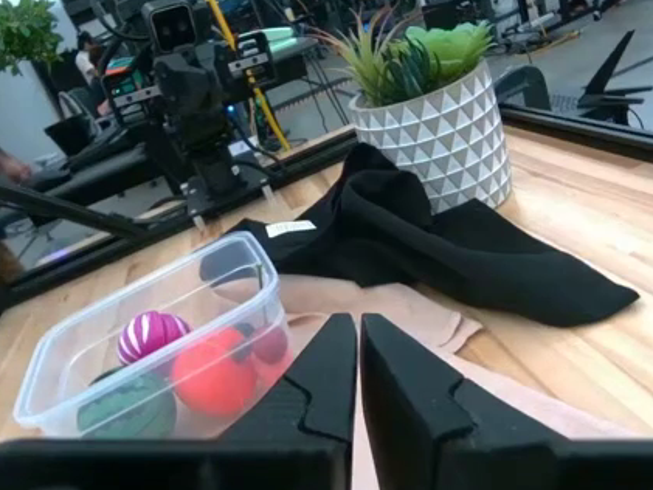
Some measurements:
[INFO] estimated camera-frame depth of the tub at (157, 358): 28.4 cm.
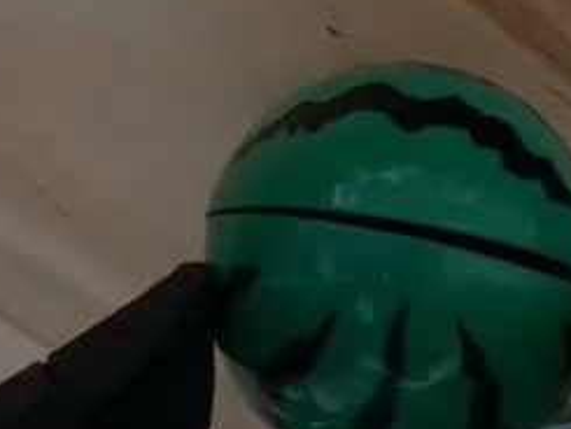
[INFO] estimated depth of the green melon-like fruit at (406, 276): 9.3 cm.
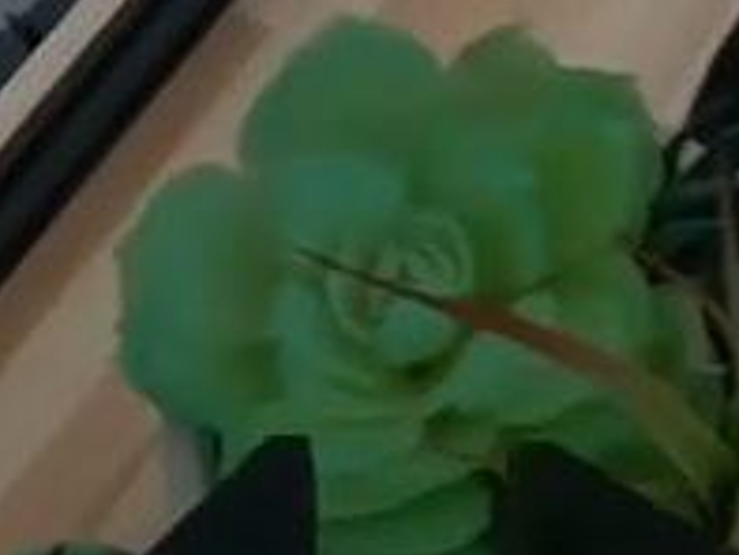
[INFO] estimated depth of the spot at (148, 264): 20.4 cm.
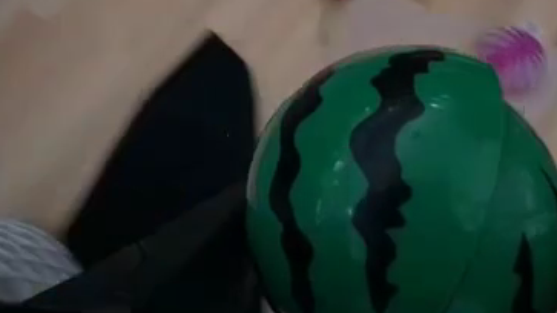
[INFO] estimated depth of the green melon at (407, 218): 7.4 cm.
